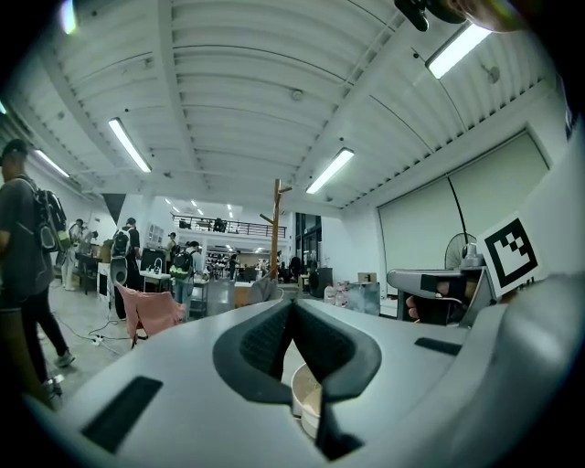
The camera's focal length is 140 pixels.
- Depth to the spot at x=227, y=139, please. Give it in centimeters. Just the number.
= 188.5
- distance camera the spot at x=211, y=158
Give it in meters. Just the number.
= 2.273
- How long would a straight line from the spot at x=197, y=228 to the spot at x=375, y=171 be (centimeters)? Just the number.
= 796.5
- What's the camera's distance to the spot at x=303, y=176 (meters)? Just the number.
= 2.896
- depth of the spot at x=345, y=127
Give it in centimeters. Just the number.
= 169.5
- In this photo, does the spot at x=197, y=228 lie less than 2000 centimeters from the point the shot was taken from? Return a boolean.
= True
